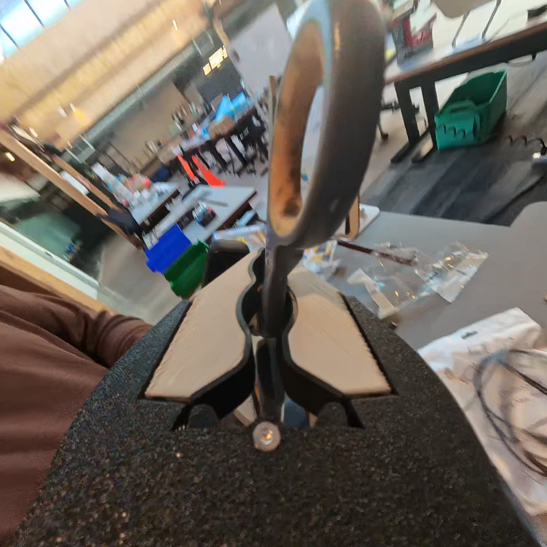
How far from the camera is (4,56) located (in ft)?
12.809

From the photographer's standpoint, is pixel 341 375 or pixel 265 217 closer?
pixel 341 375

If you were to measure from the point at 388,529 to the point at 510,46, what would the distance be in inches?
74.87

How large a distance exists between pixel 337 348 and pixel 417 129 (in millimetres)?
2651

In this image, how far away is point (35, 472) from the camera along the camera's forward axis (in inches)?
8.74

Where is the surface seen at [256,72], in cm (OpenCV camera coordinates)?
(-23.4, -257.6, 324.9)

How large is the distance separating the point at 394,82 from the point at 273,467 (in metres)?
2.207

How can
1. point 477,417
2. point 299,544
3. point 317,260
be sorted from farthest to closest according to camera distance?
point 317,260 > point 477,417 > point 299,544

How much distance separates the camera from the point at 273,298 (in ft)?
0.323

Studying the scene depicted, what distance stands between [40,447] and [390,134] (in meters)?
3.091

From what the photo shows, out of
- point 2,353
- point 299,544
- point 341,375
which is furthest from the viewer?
point 2,353

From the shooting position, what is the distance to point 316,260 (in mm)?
903

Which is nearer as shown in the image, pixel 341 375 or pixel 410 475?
pixel 410 475

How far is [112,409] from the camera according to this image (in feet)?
0.193

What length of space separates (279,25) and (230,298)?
175.33 inches

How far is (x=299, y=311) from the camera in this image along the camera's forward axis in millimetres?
90

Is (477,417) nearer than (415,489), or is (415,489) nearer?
(415,489)

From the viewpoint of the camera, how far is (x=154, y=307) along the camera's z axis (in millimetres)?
3139

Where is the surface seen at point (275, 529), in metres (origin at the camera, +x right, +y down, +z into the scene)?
(0.000, 0.041, 0.040)

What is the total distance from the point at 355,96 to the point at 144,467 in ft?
0.253

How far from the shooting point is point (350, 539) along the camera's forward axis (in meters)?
0.039

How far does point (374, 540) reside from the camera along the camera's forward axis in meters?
0.039

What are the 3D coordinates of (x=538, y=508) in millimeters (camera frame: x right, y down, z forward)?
(300, 267, 289)
